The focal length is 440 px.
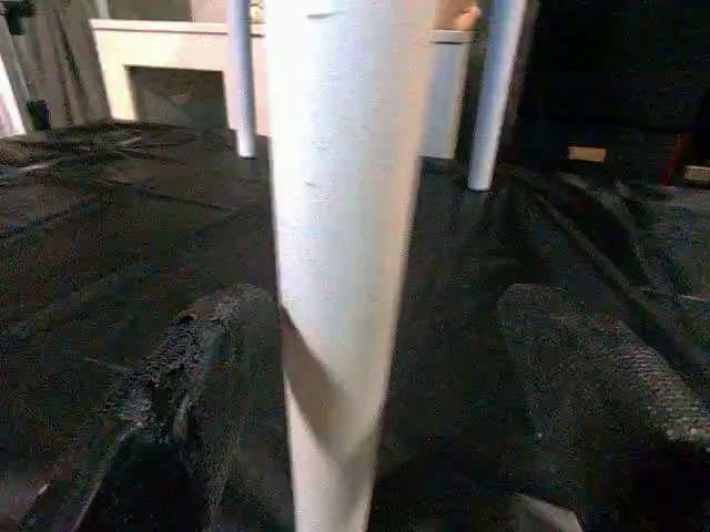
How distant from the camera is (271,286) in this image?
0.322m

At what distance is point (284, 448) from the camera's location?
0.202 metres

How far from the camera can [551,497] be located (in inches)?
7.19

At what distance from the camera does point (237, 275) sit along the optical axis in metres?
0.337

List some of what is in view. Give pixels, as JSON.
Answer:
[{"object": "leg", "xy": [345, 255]}]

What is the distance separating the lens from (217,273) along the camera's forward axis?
1.120 ft

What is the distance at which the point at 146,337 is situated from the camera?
10.69 inches

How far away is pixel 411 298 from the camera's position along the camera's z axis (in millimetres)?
320

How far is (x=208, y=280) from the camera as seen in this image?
331mm
